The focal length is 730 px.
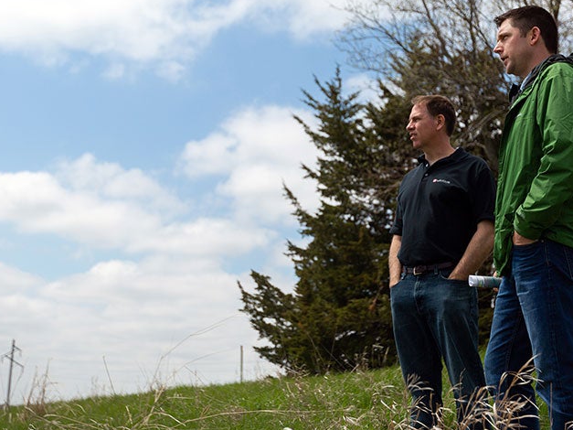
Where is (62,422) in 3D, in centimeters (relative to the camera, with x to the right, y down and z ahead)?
(-187, 174, 626)

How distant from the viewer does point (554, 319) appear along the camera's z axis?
2.77 metres

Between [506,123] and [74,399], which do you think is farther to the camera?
[74,399]

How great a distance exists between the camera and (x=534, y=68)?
3119 mm

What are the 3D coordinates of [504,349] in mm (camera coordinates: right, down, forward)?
(940, 576, 3100)

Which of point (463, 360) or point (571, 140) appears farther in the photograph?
point (463, 360)

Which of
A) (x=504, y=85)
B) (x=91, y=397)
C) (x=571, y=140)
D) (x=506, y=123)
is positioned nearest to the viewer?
(x=571, y=140)

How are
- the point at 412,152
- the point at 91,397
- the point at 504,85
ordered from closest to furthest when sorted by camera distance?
the point at 91,397 < the point at 504,85 < the point at 412,152

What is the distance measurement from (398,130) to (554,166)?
13.8 metres

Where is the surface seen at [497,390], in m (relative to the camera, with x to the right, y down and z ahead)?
(0.88, 0.73, 2.99)

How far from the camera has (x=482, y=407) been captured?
3260 millimetres

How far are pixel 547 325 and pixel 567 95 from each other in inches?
35.3

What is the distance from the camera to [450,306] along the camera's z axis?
11.6 feet

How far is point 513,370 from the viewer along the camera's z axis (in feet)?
10.3

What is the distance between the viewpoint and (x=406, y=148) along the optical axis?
50.7 ft

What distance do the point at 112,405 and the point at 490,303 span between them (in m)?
9.22

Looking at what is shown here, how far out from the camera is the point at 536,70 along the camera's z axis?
120 inches

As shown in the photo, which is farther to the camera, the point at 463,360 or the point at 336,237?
the point at 336,237

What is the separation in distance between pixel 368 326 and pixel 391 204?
8.82 ft

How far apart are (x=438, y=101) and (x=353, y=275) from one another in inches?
473

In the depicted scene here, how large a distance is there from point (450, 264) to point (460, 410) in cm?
72

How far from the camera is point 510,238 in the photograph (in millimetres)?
2976

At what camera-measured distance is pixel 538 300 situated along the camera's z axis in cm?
279
